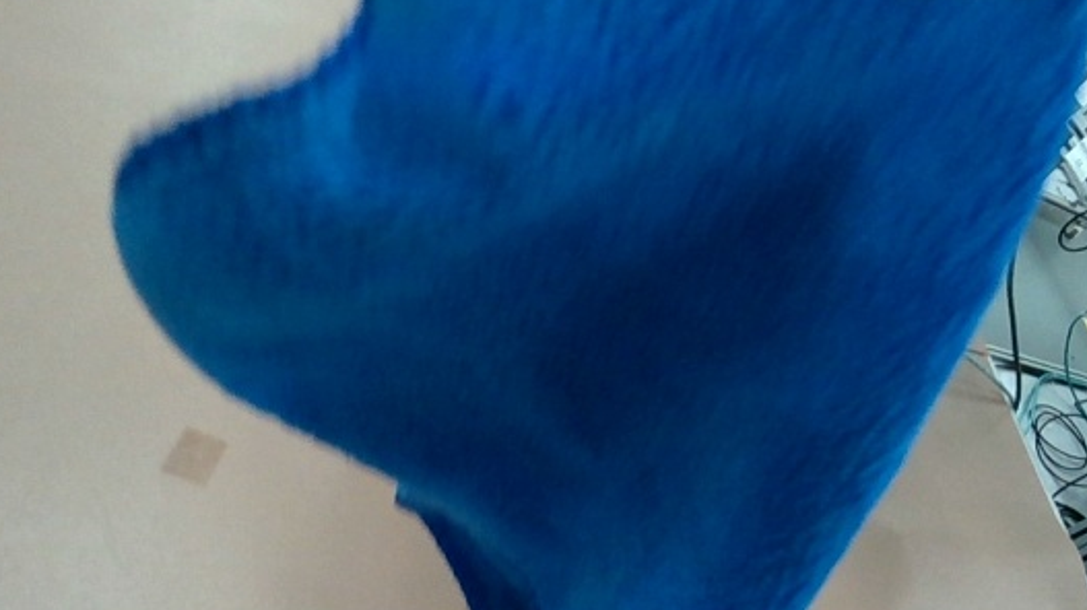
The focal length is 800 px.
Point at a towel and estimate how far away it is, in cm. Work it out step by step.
Location: (640, 330)
Edges: (333, 51), (919, 428)
Apparent span = sqrt((919 - 333)^2 + (428 - 51)^2) = 697 px
True span: about 10.0 cm
Depth = focal length * true span / apparent span = 800 * 10.0 / 697 = 11.5 cm
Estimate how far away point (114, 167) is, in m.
0.527
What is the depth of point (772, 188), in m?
0.107
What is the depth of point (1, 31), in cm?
55.1
